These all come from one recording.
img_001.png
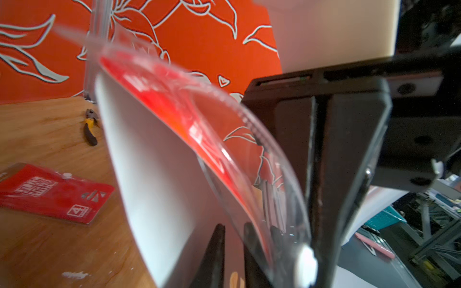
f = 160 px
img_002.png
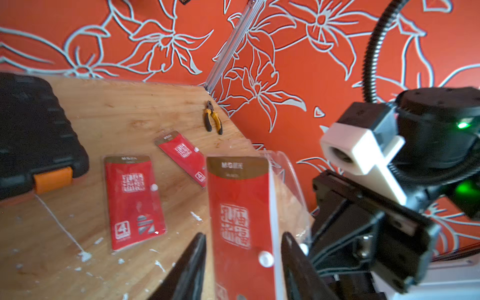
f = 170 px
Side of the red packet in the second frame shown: left.
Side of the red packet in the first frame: left.
